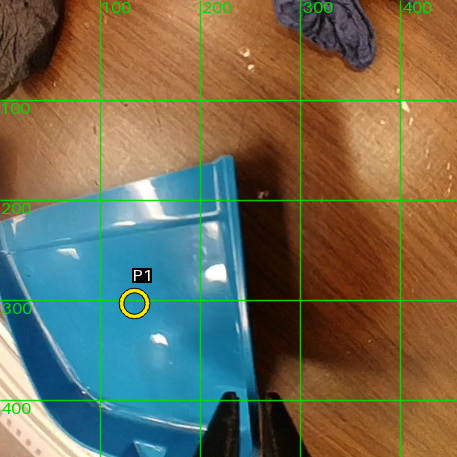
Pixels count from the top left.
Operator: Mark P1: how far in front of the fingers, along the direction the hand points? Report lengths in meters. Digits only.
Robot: 0.029
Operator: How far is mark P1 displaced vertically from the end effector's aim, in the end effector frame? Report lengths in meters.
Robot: up by 0.019
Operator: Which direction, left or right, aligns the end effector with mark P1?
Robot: left
